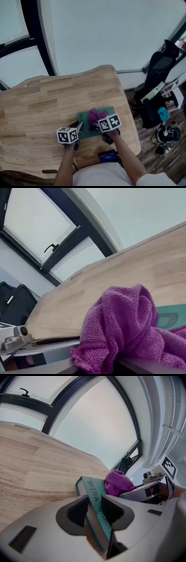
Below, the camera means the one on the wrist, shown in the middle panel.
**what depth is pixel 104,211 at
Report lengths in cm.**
around 65.8 cm

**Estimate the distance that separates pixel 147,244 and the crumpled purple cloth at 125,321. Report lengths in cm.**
around 31.0 cm

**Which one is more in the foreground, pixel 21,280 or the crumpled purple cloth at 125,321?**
the crumpled purple cloth at 125,321

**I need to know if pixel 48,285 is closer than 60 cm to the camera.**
nope

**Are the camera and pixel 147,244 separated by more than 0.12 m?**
yep

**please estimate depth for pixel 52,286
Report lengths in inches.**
around 51.6 in

